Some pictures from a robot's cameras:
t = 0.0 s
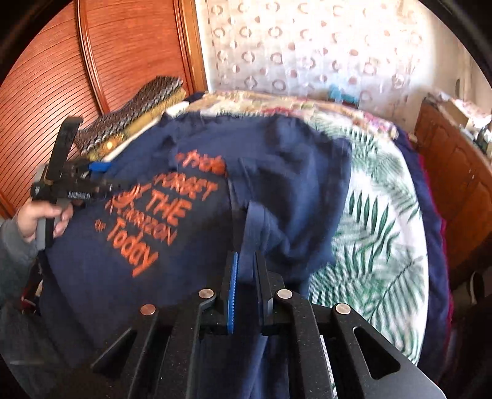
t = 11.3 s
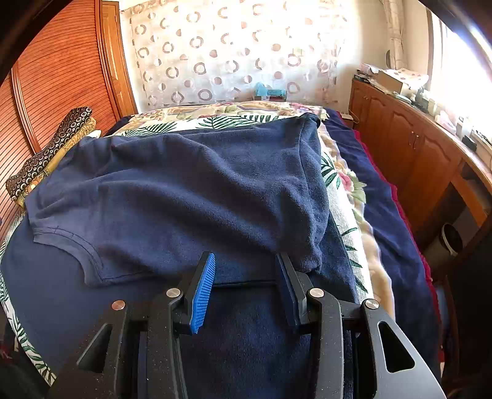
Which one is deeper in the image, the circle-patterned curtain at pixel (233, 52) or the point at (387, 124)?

The circle-patterned curtain at pixel (233, 52).

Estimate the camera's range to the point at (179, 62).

Around 1.46 metres.

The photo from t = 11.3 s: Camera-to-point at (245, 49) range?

Around 1.35 metres.

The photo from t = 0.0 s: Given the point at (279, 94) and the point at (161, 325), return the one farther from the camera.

The point at (279, 94).

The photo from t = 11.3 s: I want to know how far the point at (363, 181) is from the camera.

Around 0.62 metres.

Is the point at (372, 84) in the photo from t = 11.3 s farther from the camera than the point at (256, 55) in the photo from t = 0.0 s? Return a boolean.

False

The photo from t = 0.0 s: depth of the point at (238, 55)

Around 1.54 metres.

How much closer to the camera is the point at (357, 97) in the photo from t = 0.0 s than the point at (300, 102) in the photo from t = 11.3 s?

0.32 metres.

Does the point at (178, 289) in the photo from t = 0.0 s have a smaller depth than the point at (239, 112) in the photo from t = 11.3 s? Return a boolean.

True

